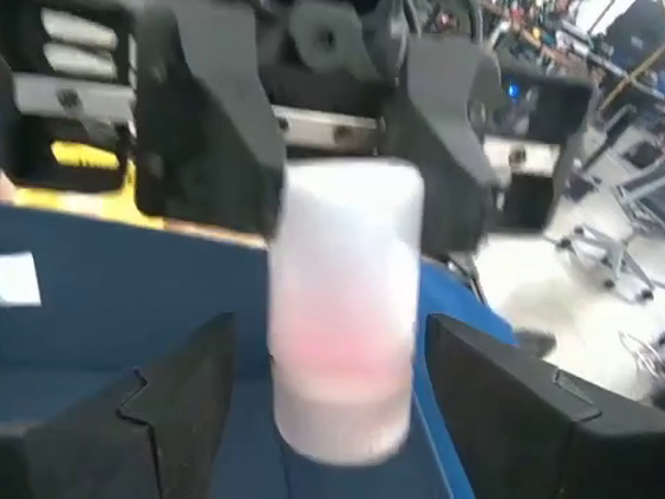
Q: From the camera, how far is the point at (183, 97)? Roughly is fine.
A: 0.11 m from the camera.
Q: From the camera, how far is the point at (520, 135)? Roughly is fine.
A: 0.16 m from the camera.
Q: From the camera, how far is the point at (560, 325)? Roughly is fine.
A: 2.56 m from the camera.
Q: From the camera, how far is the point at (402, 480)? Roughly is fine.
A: 0.25 m from the camera.
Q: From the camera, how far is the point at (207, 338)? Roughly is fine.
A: 0.08 m from the camera.
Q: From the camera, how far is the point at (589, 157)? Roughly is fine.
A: 4.36 m from the camera.
